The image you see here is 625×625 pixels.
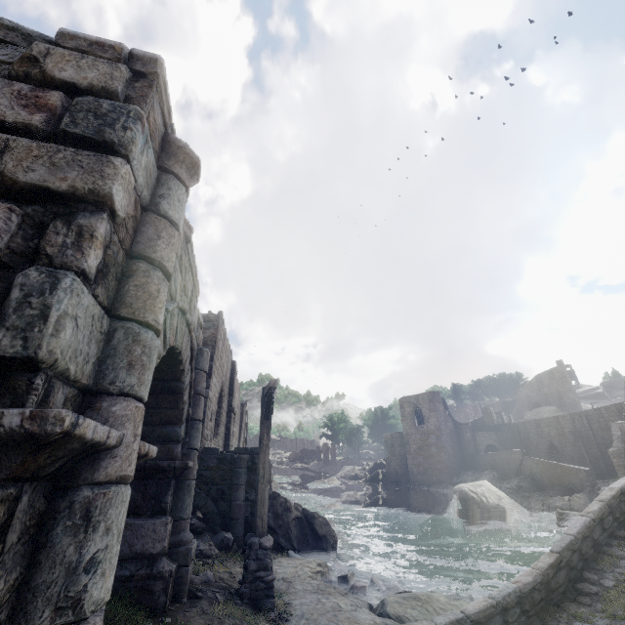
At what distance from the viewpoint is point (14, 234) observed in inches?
85.5

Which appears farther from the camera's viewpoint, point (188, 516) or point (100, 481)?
point (188, 516)

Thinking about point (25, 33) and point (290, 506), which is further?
point (290, 506)

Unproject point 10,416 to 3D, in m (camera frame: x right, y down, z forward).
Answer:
(-1.47, 0.51, 1.52)

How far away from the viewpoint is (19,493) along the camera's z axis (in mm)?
1719

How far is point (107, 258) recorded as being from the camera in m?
2.54

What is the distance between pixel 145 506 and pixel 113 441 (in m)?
5.16

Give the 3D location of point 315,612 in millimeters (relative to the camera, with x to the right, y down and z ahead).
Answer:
(81, 7076, 7363)

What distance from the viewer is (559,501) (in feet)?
80.5

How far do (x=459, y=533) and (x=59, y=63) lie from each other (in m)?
30.2

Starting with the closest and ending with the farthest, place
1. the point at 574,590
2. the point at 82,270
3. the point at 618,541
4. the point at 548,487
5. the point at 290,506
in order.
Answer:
the point at 82,270, the point at 574,590, the point at 618,541, the point at 290,506, the point at 548,487

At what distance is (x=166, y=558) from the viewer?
19.7 feet

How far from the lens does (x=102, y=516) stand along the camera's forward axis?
7.08 ft

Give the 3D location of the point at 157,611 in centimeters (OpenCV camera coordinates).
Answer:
(-264, 511, 534)

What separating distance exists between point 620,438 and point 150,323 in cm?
3329

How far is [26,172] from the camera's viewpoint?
91.8 inches

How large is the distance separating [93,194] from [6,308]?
1.05 m

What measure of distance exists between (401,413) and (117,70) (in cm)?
4899

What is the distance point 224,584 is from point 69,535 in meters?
7.20

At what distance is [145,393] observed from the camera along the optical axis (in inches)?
110

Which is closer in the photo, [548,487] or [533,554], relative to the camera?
[533,554]

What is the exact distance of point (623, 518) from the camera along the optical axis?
8227 mm

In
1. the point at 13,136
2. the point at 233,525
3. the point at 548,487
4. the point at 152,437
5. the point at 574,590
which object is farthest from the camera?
the point at 548,487
